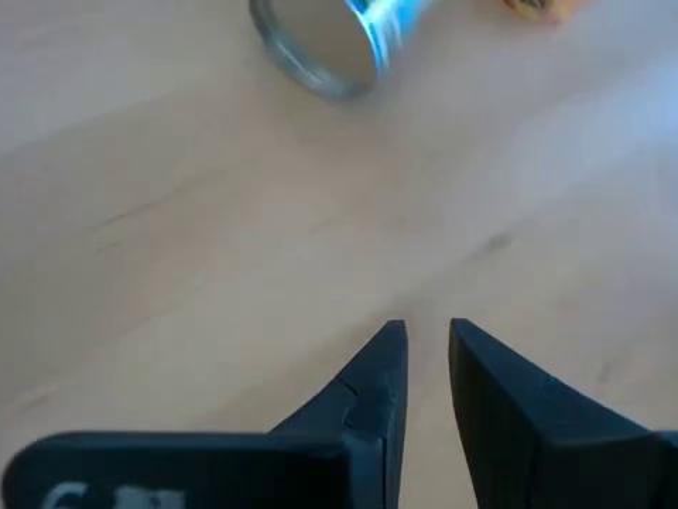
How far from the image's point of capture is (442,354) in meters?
0.218

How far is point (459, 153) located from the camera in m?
0.249

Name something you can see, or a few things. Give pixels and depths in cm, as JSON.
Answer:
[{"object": "tipped can", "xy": [334, 34], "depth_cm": 19.9}]

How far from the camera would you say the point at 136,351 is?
19.9 centimetres

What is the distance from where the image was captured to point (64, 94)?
0.225 metres

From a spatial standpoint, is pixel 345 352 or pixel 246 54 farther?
pixel 246 54

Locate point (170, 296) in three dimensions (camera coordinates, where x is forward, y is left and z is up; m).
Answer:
(0.207, 0.073, -0.018)

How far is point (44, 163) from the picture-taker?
21.5 cm

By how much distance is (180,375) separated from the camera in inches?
7.84

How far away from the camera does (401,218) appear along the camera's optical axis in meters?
0.233

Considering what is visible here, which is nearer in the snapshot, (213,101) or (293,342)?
(293,342)

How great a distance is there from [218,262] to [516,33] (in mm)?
227

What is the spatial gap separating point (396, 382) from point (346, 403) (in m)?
0.012

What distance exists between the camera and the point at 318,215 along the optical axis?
0.227 metres

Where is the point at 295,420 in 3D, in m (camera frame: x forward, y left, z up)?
(0.061, 0.006, -0.022)

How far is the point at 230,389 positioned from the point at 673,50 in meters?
0.354

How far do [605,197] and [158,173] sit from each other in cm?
24.2

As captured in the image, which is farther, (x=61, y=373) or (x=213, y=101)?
(x=213, y=101)
